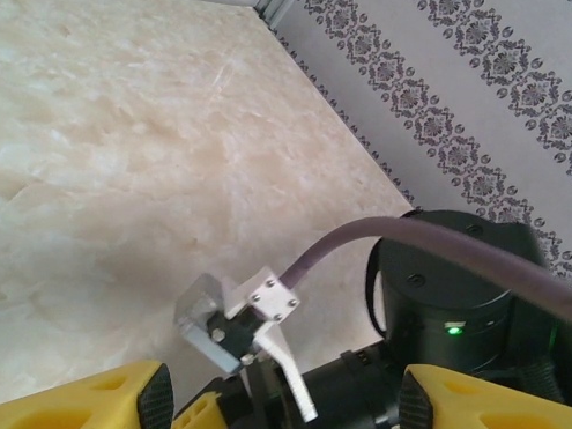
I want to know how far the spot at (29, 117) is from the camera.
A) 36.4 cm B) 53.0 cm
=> A
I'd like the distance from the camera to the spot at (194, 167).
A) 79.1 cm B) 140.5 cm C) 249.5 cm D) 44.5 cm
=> D
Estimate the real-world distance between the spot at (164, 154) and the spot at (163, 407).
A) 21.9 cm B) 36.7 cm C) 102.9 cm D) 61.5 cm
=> B
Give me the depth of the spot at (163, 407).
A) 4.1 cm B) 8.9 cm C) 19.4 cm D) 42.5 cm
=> B
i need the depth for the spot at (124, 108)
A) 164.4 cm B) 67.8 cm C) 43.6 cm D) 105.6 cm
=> C
